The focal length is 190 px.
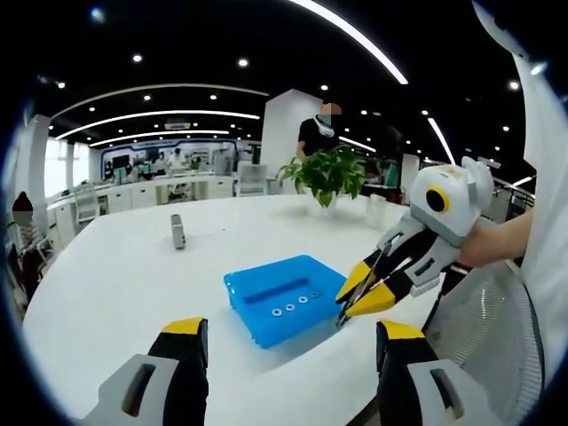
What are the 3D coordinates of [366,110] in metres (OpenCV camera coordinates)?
(1.573, -2.622, 3.208)

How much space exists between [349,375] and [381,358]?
0.139m

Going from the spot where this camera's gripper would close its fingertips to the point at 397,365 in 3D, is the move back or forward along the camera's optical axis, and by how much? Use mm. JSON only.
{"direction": "back", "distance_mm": 56}

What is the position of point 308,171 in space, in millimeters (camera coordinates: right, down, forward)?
(59, -249, 750)

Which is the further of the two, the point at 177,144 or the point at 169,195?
the point at 177,144

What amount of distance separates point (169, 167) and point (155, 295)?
5340 millimetres

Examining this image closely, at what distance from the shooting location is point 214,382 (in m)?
0.145

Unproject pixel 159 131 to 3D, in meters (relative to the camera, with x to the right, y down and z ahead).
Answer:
(-3.886, -2.886, 3.778)

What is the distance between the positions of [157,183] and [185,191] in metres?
1.868

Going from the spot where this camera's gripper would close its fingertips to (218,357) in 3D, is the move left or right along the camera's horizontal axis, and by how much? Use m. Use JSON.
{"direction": "left", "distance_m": 0.097}

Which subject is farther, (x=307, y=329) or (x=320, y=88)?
(x=320, y=88)

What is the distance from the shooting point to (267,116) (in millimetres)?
3358

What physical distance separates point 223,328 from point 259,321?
0.180 feet

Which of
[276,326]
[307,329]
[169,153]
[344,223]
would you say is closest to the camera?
[276,326]

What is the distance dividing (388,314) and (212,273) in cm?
34.6

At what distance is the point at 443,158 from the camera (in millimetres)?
3640

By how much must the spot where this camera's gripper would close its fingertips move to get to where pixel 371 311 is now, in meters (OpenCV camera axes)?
(0.067, 0.014, 0.035)

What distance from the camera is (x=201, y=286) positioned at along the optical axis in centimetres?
30.9

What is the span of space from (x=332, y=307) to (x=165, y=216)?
75.9 cm

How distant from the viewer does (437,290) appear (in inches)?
13.08

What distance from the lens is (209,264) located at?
1.275 ft

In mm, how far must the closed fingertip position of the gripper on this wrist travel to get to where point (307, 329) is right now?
156

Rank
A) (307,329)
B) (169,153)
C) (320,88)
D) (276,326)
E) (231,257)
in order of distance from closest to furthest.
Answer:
(276,326) < (307,329) < (231,257) < (320,88) < (169,153)

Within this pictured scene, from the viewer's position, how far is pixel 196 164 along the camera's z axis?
4487 mm

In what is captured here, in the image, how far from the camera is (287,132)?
2.906 metres

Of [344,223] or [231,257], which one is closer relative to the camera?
[231,257]

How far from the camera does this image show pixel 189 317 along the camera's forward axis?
234 millimetres
